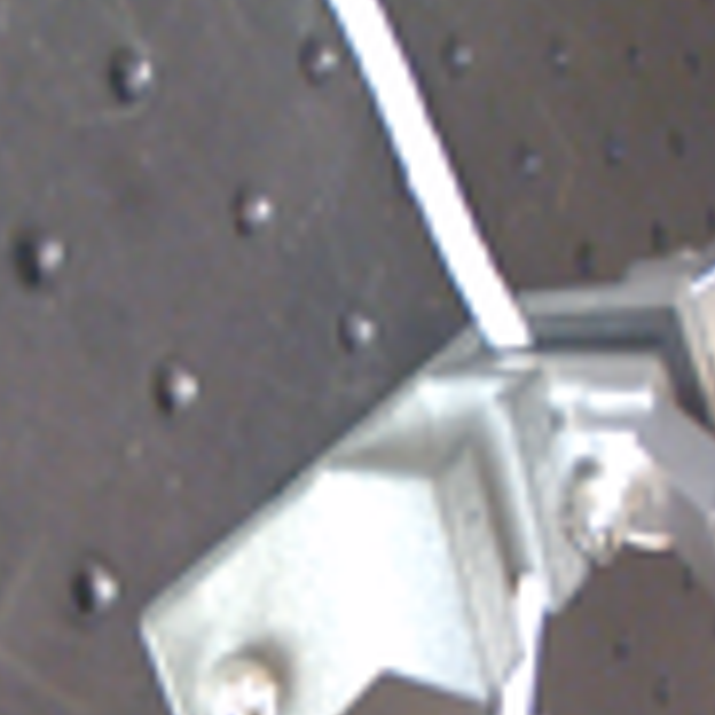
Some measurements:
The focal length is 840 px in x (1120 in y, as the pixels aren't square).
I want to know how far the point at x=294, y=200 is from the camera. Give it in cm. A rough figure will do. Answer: About 13 cm from the camera.
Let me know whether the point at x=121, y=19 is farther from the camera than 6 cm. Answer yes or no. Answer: yes
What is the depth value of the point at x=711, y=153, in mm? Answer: 225 mm or so.
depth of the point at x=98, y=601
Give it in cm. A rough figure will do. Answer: 11 cm.
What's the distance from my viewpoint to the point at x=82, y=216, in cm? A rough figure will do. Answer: About 11 cm from the camera.
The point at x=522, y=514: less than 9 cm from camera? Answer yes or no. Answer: no
